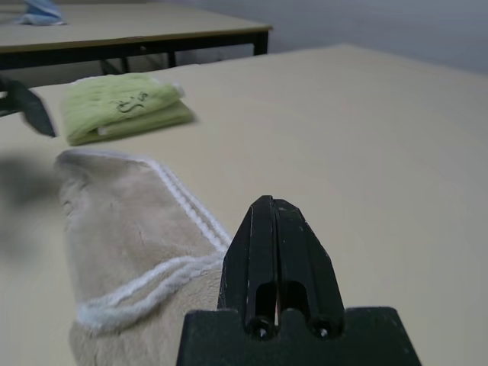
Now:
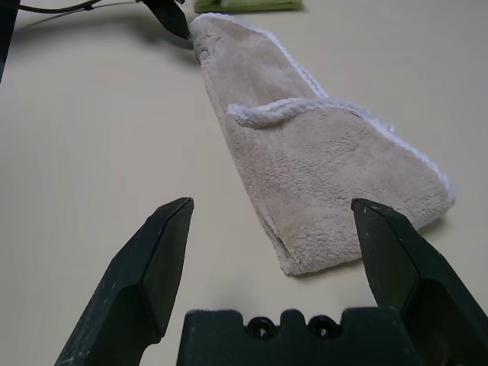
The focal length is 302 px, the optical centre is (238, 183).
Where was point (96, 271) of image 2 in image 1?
out of view
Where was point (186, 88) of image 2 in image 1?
[37, 267]
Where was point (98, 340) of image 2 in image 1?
on the gripper
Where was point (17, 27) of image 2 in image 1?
out of view
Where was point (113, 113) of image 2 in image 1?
out of view
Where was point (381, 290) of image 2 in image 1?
on the gripper
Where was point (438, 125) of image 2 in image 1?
[356, 235]
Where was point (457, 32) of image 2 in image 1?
[344, 116]
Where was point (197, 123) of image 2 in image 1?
[43, 331]
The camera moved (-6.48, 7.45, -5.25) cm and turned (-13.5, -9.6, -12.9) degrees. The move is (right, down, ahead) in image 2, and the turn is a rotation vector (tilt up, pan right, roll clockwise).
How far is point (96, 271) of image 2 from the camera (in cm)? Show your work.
In image 1: out of view, so can't triangulate
Estimated depth ~ 18.4 cm
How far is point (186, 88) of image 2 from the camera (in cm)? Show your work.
In image 1: (37, 267)
Lens distortion: small
Without the rotation = (37, 267) rotated by (13.5, 9.6, 12.9) degrees = (102, 154)
Disparity in x = 102 - 186 = -84 px
Pixels from centre = 102 - 238 = -136 px
Depth = (focal length * move right - pixels from centre * move ahead) / disparity = (302 * (-6.48) - (-136) * (-5.25)) / (-84) = (-1956.96 - 714) / (-84) = -2670.96 / (-84) = 31.8 cm
